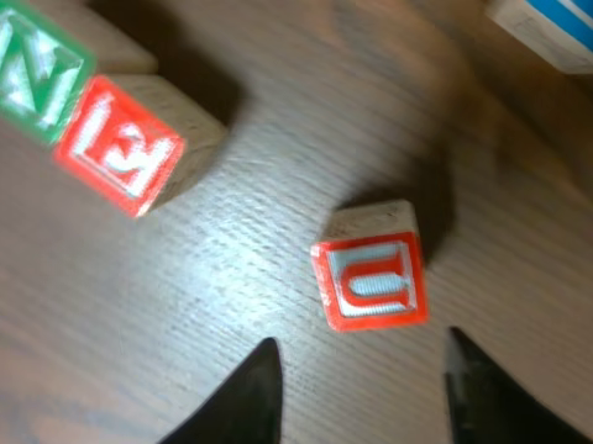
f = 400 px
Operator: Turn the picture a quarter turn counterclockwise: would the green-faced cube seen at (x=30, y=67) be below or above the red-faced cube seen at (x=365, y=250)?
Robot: Below
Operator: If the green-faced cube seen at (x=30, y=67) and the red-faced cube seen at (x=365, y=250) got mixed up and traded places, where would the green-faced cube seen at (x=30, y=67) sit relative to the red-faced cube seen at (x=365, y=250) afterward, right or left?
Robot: Right
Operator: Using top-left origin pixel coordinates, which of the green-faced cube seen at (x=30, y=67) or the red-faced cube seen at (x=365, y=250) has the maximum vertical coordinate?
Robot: The red-faced cube
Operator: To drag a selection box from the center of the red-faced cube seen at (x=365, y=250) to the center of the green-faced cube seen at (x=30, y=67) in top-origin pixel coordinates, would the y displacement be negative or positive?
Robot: Negative
